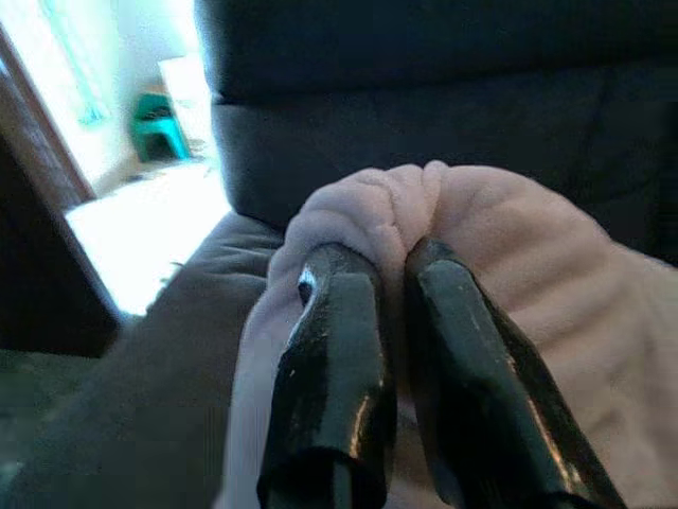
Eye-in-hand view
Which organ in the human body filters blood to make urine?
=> The kidney
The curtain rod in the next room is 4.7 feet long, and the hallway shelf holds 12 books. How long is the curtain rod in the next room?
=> 4.7 feet
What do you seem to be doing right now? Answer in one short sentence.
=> I seem to be gripping or pressing into a soft pink fabric item on a dark seat.
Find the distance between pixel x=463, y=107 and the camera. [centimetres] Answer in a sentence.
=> Seen from the camera, pixel x=463, y=107 lies at a depth of 58.3 cm.
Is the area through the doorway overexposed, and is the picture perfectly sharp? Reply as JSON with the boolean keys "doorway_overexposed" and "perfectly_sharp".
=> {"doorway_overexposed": true, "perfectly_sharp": false}
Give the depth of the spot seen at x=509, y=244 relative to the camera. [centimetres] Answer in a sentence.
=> The range from the camera to the spot seen at x=509, y=244 is 10.7 cm.
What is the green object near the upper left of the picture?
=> A small plastic stool or chair
